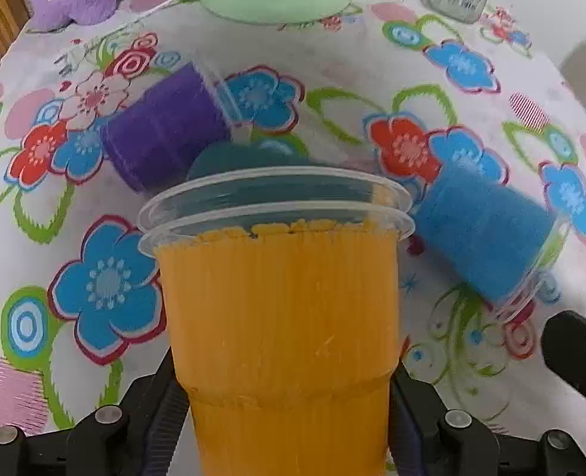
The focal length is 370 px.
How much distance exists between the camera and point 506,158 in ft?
0.886

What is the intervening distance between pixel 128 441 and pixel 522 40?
1.856 feet

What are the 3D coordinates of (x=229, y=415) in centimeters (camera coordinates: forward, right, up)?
(7.3, -1.4, -3.9)

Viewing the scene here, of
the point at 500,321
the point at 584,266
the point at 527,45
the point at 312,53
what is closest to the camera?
the point at 500,321

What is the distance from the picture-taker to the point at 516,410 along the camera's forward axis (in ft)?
0.597

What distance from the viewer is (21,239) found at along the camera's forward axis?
0.216m

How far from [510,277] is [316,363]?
14.4 cm

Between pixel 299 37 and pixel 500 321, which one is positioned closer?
pixel 500 321

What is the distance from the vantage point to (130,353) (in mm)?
189

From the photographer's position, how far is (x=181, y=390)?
0.293 feet

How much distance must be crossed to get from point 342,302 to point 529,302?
0.211 meters

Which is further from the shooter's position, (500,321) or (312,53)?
(312,53)

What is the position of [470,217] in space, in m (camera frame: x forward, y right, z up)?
(0.181, 0.095, 0.011)

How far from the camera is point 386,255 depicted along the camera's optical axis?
85mm

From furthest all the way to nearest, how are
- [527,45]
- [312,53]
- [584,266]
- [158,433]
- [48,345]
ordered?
[527,45] → [312,53] → [584,266] → [48,345] → [158,433]

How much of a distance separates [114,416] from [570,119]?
0.462 metres

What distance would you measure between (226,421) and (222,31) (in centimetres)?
35.8

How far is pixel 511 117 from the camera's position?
295 mm

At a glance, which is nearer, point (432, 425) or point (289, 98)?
point (432, 425)

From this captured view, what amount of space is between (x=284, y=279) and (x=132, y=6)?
45.2 centimetres

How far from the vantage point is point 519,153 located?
27.4cm

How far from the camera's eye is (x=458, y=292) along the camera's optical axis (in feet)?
0.707

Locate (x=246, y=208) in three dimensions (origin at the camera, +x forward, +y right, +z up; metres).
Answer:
(0.072, -0.009, 0.006)
